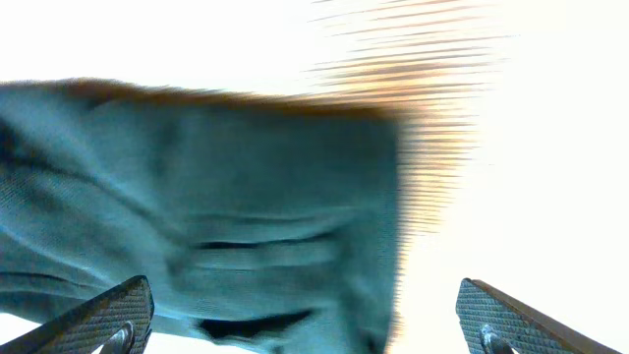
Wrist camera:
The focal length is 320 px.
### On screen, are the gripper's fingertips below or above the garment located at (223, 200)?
Below.

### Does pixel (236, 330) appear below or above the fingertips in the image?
Below.

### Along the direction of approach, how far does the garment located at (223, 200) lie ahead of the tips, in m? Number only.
0.012

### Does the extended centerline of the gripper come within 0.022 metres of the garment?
Nope.

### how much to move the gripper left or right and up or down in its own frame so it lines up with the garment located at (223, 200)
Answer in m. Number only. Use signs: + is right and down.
[-0.026, -0.025]

